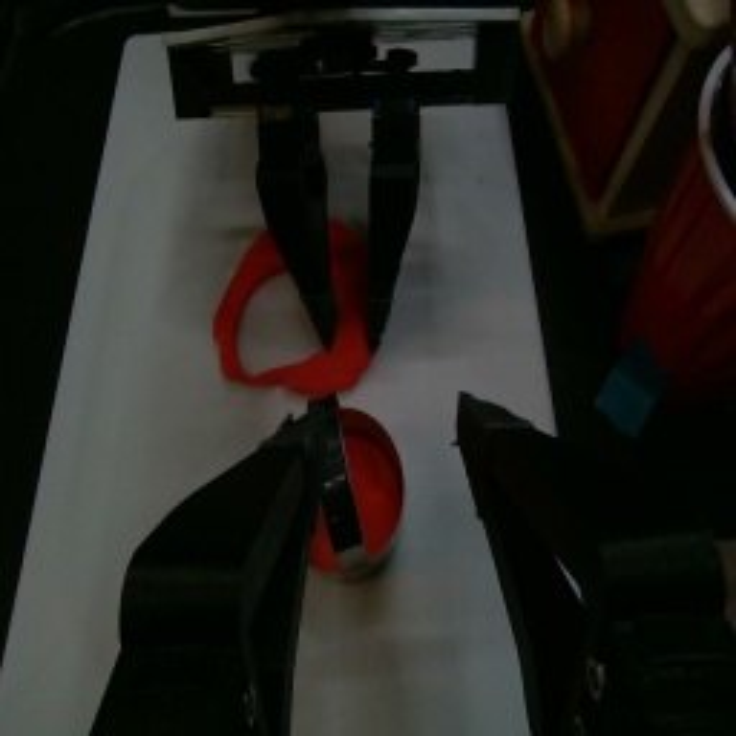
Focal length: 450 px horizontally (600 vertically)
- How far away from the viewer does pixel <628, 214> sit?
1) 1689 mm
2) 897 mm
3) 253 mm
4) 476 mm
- 3
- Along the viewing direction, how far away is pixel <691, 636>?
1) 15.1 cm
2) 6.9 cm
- 2
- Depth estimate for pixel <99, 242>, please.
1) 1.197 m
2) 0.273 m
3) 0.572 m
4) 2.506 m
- 2
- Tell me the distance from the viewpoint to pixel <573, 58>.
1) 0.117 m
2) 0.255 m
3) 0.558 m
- 2
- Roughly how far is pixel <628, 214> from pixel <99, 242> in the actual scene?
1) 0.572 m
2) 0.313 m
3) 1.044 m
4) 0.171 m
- 2
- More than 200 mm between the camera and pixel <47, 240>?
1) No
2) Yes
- 2
